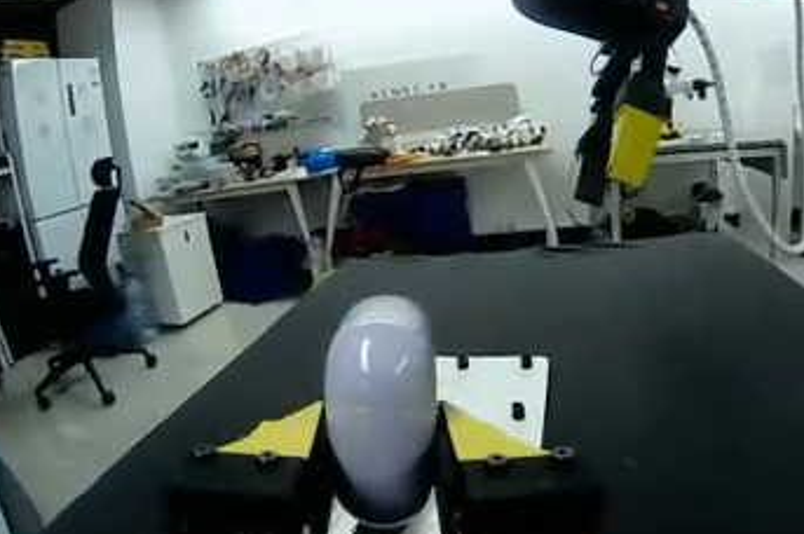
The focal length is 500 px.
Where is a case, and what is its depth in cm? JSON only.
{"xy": [380, 408], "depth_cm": 8.7}
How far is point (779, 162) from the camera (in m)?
1.922
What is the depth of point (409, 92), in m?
3.216
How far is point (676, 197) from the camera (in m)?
2.744
